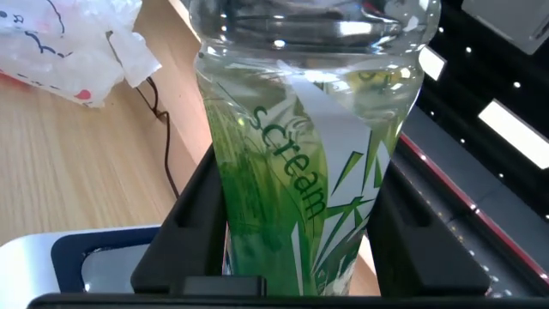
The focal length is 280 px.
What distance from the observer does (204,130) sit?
54.0cm

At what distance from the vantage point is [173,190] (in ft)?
1.247

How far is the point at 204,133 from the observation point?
536 millimetres

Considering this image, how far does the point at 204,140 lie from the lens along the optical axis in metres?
0.532

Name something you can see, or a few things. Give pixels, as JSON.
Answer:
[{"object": "bottle", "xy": [306, 146]}, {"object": "scanner", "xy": [86, 262]}]
